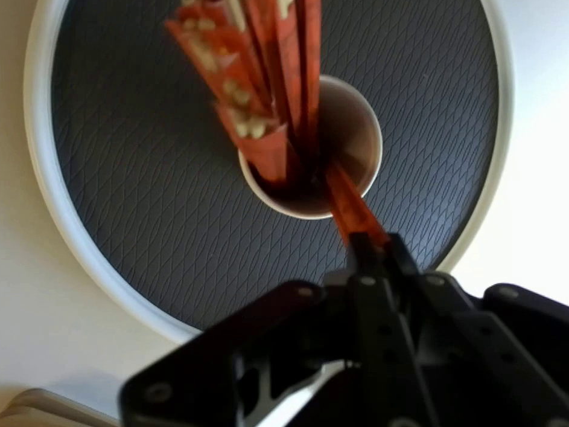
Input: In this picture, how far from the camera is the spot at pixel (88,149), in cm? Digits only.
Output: 34.3
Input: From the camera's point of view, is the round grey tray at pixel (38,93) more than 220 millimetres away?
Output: yes
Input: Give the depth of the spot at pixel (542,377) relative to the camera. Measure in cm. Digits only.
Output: 8.0
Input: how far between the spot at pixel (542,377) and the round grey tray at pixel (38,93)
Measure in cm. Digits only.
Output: 34.8
